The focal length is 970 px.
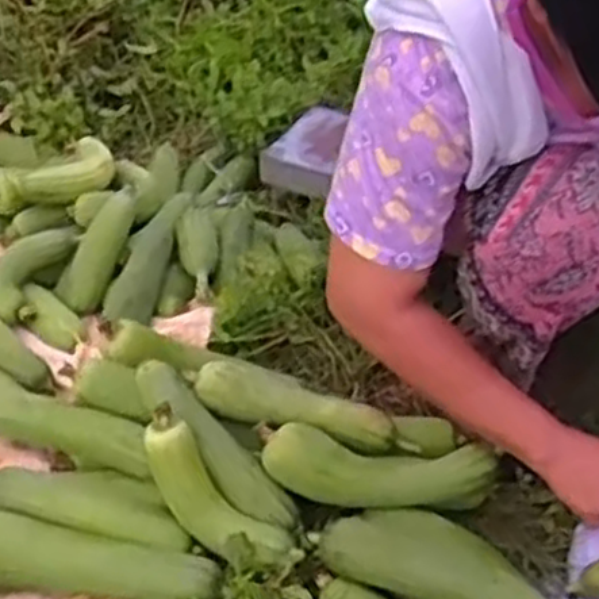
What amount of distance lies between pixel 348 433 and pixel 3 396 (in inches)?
14.97

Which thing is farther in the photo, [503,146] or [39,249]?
[39,249]

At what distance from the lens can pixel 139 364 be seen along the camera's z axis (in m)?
1.039

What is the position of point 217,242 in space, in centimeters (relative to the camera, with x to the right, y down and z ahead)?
(-11.2, -7.8, 132.6)

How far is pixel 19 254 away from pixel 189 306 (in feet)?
0.739

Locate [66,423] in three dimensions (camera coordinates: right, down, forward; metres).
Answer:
(-0.249, 0.133, 1.061)

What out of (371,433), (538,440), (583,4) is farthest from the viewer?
(371,433)

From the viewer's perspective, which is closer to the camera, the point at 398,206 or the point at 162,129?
the point at 398,206

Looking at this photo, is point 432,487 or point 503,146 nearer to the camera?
point 503,146

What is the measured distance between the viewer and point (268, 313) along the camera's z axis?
1.203 m

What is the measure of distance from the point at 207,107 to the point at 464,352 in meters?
0.820

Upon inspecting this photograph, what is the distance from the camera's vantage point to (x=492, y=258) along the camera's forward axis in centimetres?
85.4

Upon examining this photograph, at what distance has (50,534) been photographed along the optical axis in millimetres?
974

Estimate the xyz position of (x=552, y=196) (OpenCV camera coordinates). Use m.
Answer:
(0.209, -0.085, 0.784)

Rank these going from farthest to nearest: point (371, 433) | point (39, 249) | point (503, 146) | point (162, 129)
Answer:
point (162, 129), point (39, 249), point (371, 433), point (503, 146)

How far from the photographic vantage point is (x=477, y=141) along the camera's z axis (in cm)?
79.0

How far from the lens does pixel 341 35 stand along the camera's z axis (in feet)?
5.223

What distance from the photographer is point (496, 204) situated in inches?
32.87

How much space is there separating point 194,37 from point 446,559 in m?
1.121

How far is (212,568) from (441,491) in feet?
0.845

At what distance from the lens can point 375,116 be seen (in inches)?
32.29

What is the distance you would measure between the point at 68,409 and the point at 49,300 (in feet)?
0.727

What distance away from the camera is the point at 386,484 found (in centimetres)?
100.9
